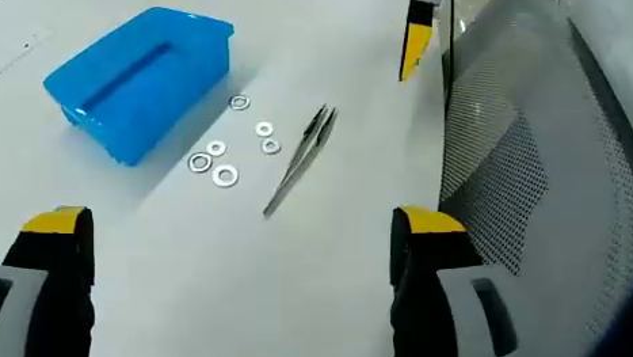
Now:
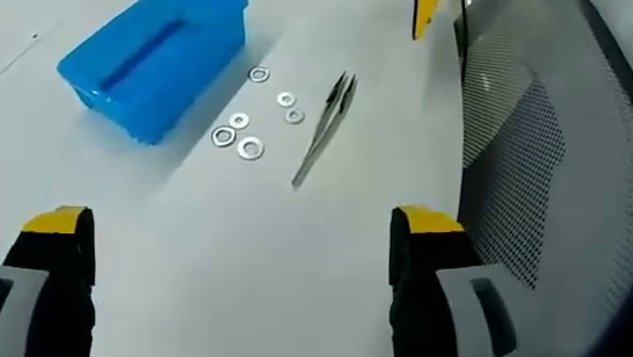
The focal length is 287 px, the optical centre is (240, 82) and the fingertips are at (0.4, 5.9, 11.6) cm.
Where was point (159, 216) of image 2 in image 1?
[134, 234]
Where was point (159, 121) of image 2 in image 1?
[139, 143]
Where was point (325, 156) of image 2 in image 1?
[299, 187]
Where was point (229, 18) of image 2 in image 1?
[214, 45]
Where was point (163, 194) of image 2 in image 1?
[142, 214]
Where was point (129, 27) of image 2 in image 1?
[117, 47]
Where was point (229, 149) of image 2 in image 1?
[205, 176]
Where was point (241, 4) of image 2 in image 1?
[227, 32]
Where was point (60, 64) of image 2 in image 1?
[47, 79]
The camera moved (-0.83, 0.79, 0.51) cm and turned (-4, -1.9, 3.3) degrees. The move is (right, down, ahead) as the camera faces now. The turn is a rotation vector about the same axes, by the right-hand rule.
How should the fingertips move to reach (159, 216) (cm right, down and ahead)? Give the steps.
Match in image 1: (134, 234)
Lens distortion: too large to triangulate
Depth ~ 17.9 cm
Right of the camera ~ -5.7 cm
Down from the camera ~ 9.4 cm
From the fingertips = (right, down, depth) - fingertips = (-5.7, 9.4, 17.9) - (0.4, 5.9, 11.6) = (-6.1, 3.5, 6.3) cm
Between the fingers? no
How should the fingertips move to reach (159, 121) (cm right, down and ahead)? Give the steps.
Match in image 1: (139, 143)
Lens distortion: small
With the camera's turn undone = (139, 143) rotated by (4, 1.9, -3.3) degrees = (154, 127)
Disparity in y = 127 - 121 = 6 px, too small to triangulate
Depth ~ 22.0 cm
Right of the camera ~ -6.4 cm
Down from the camera ~ 3.1 cm
From the fingertips = (right, down, depth) - fingertips = (-6.4, 3.1, 22.0) - (0.4, 5.9, 11.6) = (-6.8, -2.8, 10.4) cm
Between the fingers? no
